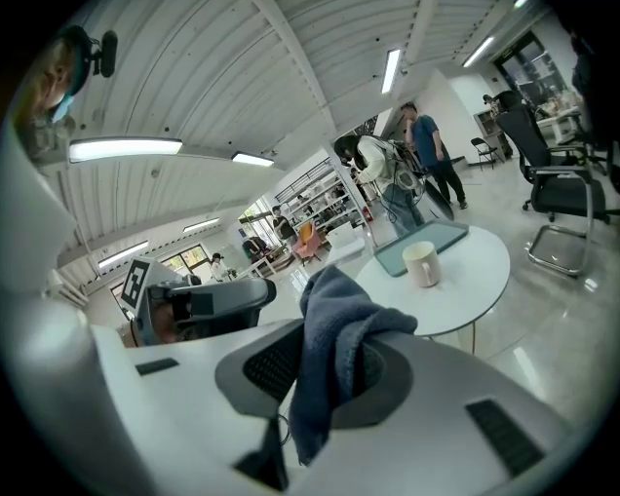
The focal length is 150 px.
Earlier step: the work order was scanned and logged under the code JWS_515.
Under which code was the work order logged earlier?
The work order was logged under the code JWS_515.

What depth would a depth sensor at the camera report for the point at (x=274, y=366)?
The camera is 0.07 meters from the point at (x=274, y=366).

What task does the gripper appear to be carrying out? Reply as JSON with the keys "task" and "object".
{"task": "holding or moving a piece of fabric", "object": "blue-grey cloth"}

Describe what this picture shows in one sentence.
A wide-angle view from a gripper shows a blue-grey cloth at its fingers, with a white table holding a tray and a mug ahead, and people, chairs and shelves in a bright workspace beyond.

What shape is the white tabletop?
Round

